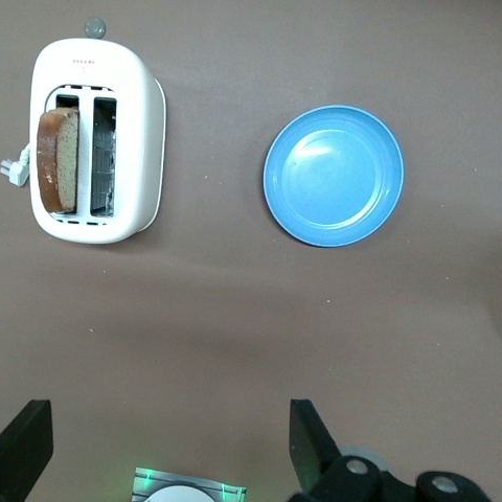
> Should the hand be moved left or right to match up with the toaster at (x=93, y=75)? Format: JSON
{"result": "left"}
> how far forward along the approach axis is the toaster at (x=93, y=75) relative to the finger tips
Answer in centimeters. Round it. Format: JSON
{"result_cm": 28}
